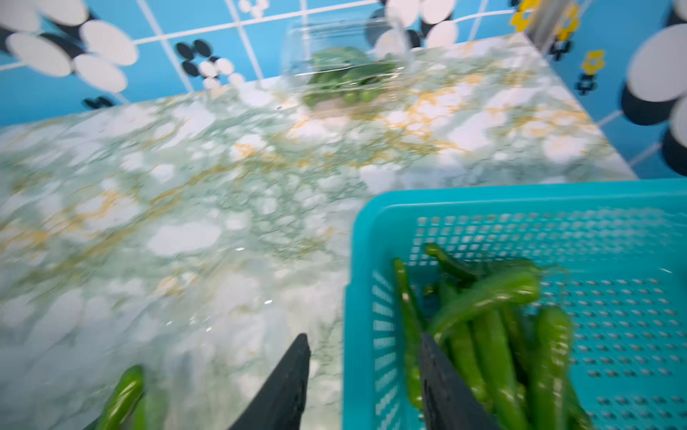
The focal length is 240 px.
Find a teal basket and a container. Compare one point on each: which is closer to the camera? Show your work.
Teal basket: pixel (609, 230), depth ≈ 20.0 cm
Container: pixel (347, 58), depth ≈ 33.7 cm
Comparison: 20.0 < 33.7
Closer: teal basket
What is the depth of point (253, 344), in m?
0.23
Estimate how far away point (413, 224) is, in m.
0.19
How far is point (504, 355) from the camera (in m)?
0.16
